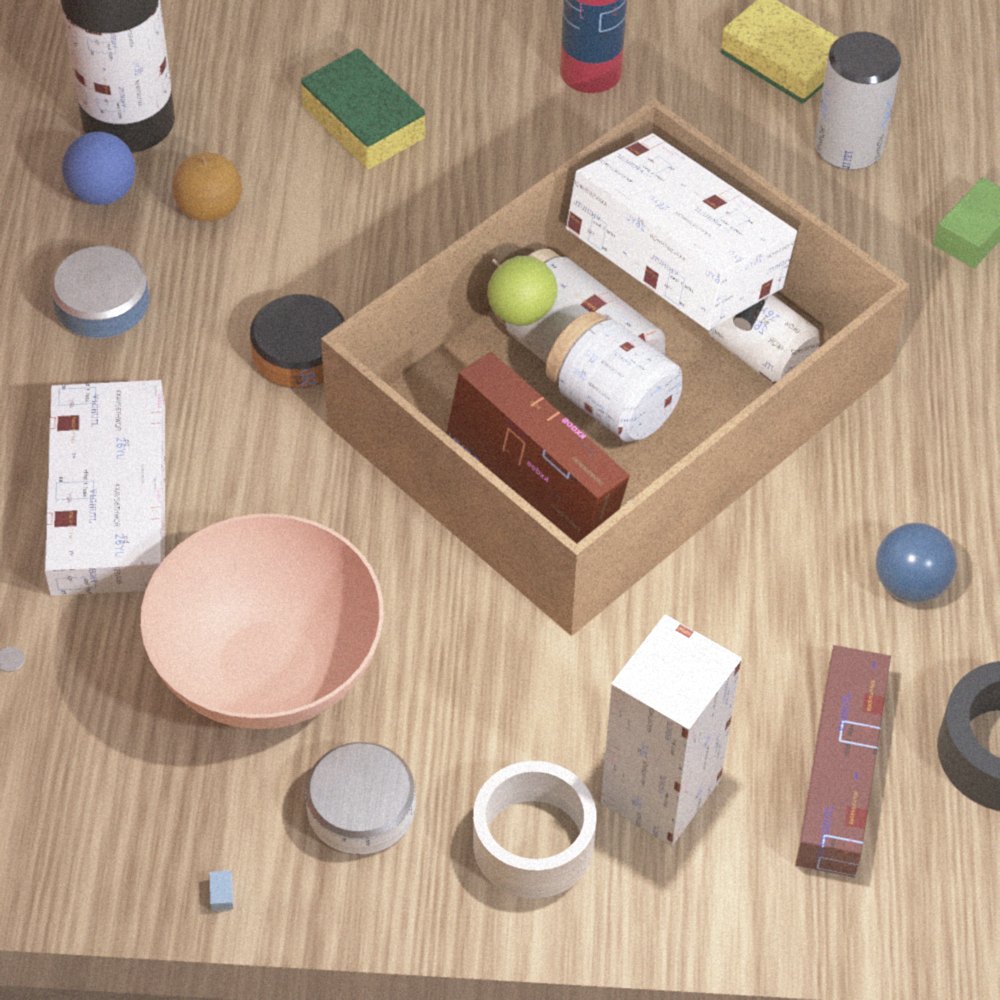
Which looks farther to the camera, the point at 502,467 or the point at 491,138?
the point at 491,138

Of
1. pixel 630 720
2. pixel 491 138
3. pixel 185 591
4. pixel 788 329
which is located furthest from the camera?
pixel 491 138

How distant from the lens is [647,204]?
2188mm

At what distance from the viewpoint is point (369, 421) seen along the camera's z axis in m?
2.162

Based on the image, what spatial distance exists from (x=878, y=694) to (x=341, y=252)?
66.3 centimetres

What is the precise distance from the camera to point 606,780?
1988 mm

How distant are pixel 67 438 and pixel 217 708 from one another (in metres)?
0.325

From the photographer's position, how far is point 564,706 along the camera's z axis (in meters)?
2.073

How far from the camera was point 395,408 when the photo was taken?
210.7 cm

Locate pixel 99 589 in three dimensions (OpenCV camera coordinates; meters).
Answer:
(-0.331, 0.074, 2.125)

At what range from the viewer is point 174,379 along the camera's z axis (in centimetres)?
226.1

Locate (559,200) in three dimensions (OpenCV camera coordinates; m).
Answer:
(0.053, -0.265, 2.273)

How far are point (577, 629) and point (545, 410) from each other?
0.597 ft

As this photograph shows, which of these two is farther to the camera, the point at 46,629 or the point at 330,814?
the point at 46,629

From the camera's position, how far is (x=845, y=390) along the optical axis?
7.291ft

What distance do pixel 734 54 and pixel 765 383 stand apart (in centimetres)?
39.7

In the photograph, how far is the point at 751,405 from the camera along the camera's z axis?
210.1cm

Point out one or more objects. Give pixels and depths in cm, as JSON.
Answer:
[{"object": "ball", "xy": [916, 562], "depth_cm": 208.5}, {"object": "bowl", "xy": [262, 620], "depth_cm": 211.2}]
